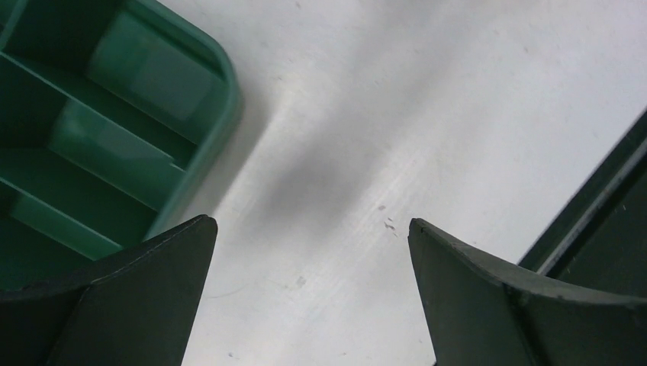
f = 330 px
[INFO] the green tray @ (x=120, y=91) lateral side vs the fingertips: left
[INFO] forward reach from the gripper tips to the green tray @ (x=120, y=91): 11.8 centimeters
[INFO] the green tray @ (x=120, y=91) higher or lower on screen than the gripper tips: higher
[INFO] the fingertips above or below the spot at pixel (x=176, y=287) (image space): above
